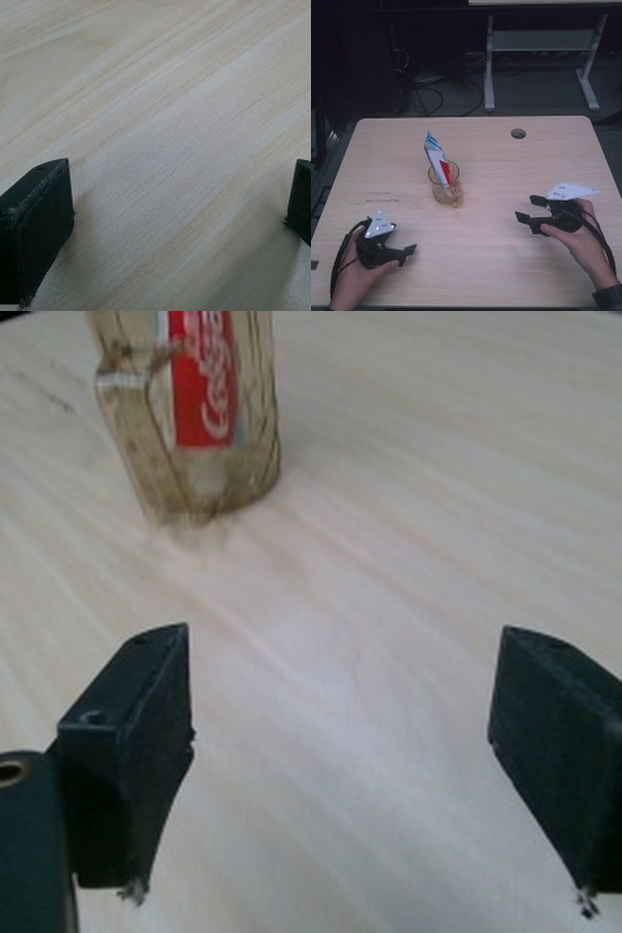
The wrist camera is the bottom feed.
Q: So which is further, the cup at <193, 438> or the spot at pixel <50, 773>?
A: the cup at <193, 438>
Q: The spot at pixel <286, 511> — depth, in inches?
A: 10.9 inches
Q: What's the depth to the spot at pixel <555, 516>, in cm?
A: 26.2 centimetres
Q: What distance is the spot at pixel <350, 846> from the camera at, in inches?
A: 6.7 inches
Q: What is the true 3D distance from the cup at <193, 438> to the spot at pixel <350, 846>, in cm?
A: 17.3 centimetres
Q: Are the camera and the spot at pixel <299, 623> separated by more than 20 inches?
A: no
